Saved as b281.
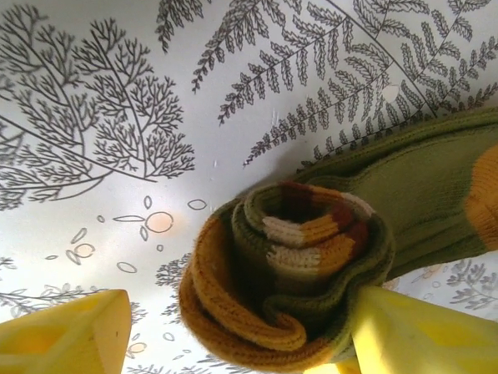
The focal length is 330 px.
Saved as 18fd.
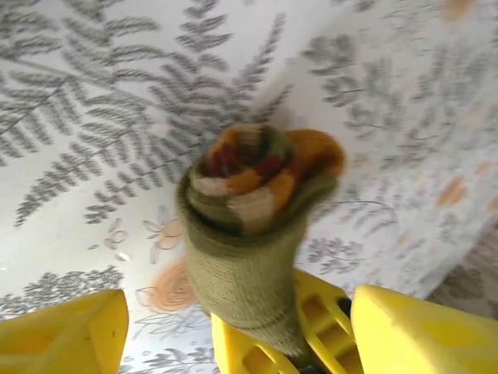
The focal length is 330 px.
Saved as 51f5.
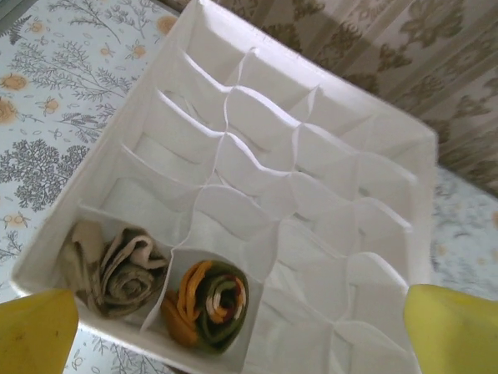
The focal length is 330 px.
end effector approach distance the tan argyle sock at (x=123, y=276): 11.3 cm
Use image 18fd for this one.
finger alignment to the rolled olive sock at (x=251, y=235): right 0.4 cm; up 1.4 cm
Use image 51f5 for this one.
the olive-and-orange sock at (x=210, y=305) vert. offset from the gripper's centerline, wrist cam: down 11.2 cm
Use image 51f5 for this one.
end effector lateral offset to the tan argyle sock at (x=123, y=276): left 8.3 cm
